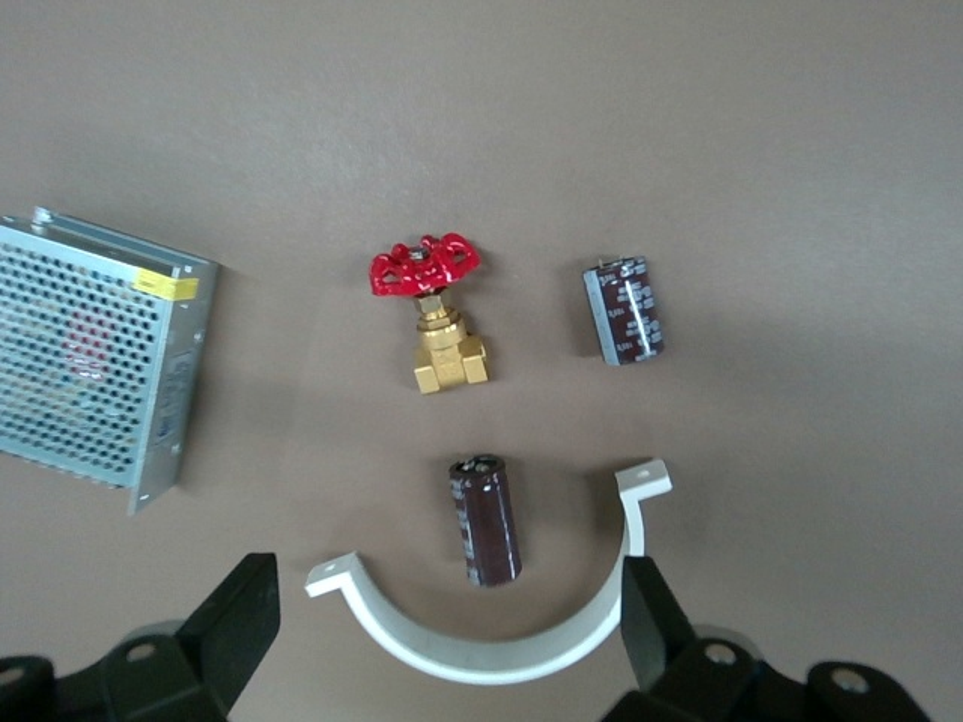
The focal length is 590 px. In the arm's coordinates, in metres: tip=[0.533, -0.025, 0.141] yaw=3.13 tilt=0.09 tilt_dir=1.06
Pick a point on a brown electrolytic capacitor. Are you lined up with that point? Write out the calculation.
Brown electrolytic capacitor: pixel (479, 482)
Spot straight below the gripper: (479, 437)
Offset right in the image: about 0.001 m
Offset up in the image: about -0.017 m
Image right, in the arm's axes = (cos(yaw), sin(yaw)) = (cos(3.13), sin(3.13)) = (-1.000, 0.012)
Image up, in the arm's axes = (-sin(yaw), cos(yaw)) = (-0.012, -1.000)
Move = offset right * image right + offset up * image up = 0.001 * (-1.000, 0.012) + (-0.017) * (-0.012, -1.000) = (-0.001, 0.017) m
New position = tip + move = (0.533, -0.025) + (-0.001, 0.017) = (0.532, -0.008) m
Distance to move = sqrt((-0.001)^2 + 0.017^2) = 0.017 m
Lined up (within 0.02 m)? 0.017 < 0.02, so yes
